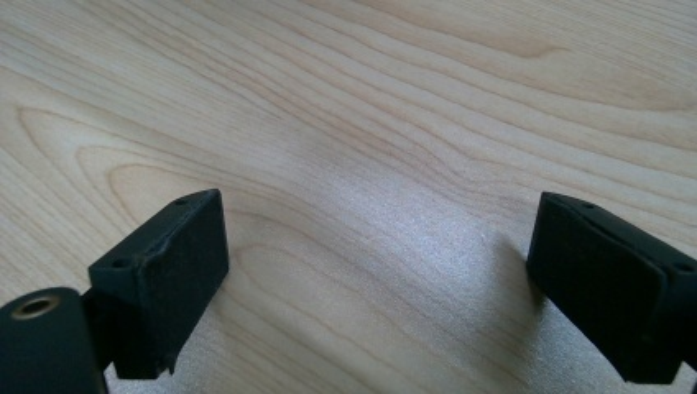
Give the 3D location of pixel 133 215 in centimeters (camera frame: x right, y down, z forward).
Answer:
(-6.5, 0.6, 10.7)

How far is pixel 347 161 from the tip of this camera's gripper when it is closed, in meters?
0.020

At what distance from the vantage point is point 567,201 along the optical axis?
0.080 m

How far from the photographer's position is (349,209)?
10.8 centimetres

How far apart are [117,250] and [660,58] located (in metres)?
0.187

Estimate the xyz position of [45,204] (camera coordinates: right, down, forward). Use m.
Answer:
(-0.093, 0.002, 0.109)

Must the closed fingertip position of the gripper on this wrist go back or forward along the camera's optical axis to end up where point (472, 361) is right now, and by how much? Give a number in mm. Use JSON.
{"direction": "back", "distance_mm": 23}

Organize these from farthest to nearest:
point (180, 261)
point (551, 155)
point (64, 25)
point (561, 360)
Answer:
point (64, 25) > point (551, 155) > point (561, 360) > point (180, 261)

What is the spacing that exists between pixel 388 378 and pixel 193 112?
105 mm

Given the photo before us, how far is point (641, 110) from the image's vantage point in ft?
0.409

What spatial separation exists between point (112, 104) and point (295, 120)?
0.216ft

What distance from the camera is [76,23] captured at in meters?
0.144

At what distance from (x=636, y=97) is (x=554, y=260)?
89 millimetres

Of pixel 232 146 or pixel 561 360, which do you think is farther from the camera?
pixel 232 146

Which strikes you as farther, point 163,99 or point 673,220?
point 163,99

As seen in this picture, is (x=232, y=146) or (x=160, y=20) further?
(x=160, y=20)

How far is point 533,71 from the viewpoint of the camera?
0.434ft

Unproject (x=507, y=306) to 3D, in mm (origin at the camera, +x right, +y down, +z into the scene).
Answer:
(43, 30, 96)

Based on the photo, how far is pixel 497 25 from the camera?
0.144 metres

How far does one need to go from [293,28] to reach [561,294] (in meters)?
0.129

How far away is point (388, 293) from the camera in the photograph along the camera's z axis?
9.7 cm

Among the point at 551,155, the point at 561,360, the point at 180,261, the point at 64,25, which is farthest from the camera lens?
the point at 64,25

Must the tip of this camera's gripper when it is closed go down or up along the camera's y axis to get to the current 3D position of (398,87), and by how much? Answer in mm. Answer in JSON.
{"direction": "up", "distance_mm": 46}

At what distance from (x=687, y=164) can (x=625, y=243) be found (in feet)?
0.266

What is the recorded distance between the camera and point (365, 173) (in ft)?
0.372

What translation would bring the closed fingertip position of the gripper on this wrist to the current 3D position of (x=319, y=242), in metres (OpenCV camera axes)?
(-0.017, 0.007, -0.009)

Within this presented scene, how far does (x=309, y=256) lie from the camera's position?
102 millimetres
